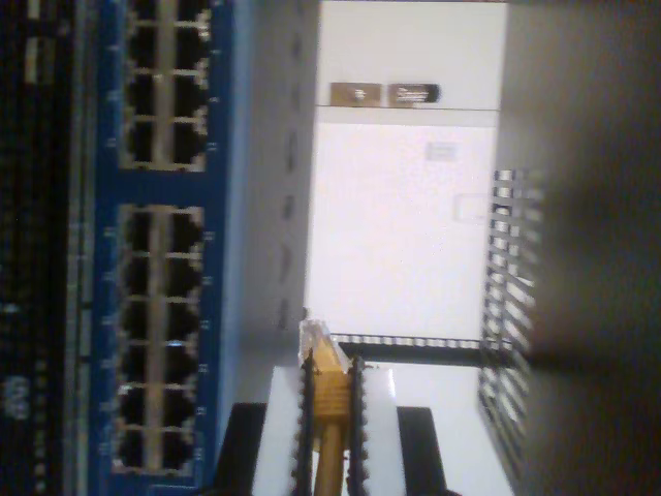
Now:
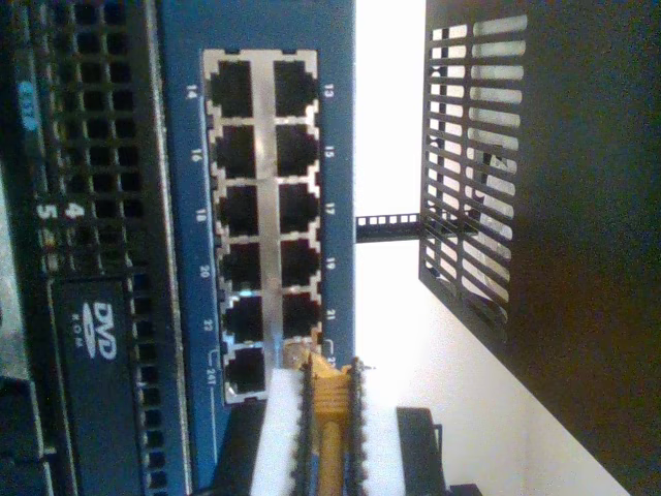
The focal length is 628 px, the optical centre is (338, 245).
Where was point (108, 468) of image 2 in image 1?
out of view
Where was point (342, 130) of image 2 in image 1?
[215, 265]
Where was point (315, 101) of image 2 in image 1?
[195, 243]
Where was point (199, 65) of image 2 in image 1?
[111, 212]
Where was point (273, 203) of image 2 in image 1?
[160, 316]
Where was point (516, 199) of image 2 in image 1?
[532, 337]
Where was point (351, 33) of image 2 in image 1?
[224, 195]
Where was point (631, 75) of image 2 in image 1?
[598, 231]
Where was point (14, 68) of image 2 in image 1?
out of view
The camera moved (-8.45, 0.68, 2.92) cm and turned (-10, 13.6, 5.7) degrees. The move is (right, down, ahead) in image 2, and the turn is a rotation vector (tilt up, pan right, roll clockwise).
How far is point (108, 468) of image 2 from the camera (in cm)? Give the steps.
Same point in image 1: out of view, so can't triangulate
Depth ≈ 15.1 cm
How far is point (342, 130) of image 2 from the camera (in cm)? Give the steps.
Same point in image 1: (215, 265)
Lens distortion: small
Corrected for the turn = (215, 265) rotated by (10, -13.6, -5.7) degrees = (45, 173)
Shift in x = 45 − 342 = -297 px
Pixels from centre = 45 − 338 = -293 px
Depth = (focal length × move right − pixels from centre × move ahead) / shift = (628 × (-8.45) − (-293) × 2.92) / (-297) = (-5306.6 − (-855.56)) / (-297) = -4451.04 / (-297) = 15.0 cm
